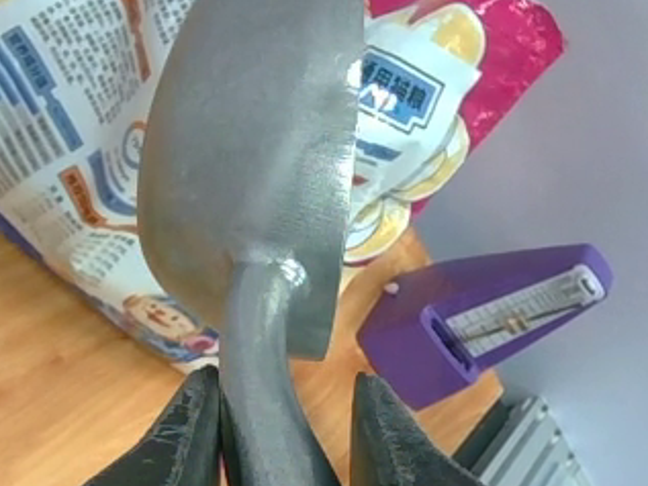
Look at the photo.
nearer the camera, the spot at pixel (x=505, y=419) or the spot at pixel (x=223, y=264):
the spot at pixel (x=223, y=264)
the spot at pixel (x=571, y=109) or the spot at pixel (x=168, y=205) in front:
the spot at pixel (x=168, y=205)
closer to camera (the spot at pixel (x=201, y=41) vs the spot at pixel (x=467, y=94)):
the spot at pixel (x=201, y=41)
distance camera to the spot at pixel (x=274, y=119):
0.157 m
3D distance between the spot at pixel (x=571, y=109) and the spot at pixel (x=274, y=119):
0.689 m
